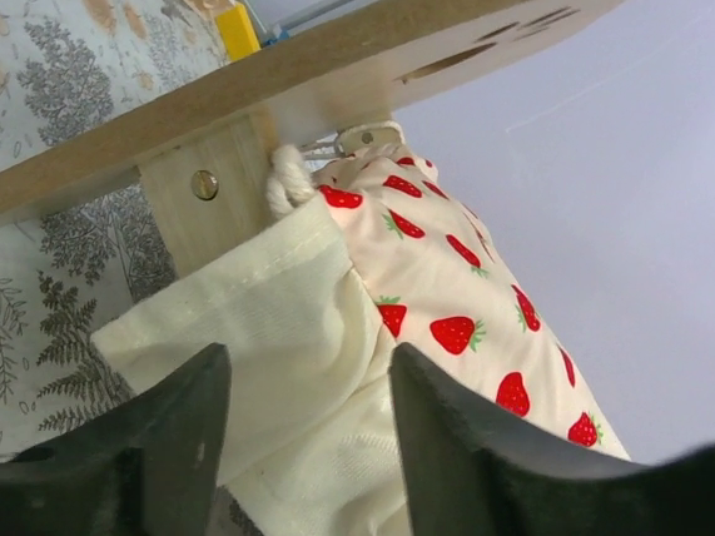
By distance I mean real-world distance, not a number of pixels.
**I want to know how far the spot at (704, 348) is from the spot at (625, 199).**
~190 mm.

**What's the straight distance from the spot at (144, 448) over to the spot at (659, 100)?**
~731 mm.

**How far is it from the spot at (599, 24) over to the spot at (576, 242)?**
~262 mm.

**the spot at (625, 199) further than 1100 mm from cam**
No.

**The spot at (144, 448) or the spot at (704, 348): which one is farther away from the camera?**
The spot at (704, 348).

**depth of the spot at (576, 242)**
~682 mm.

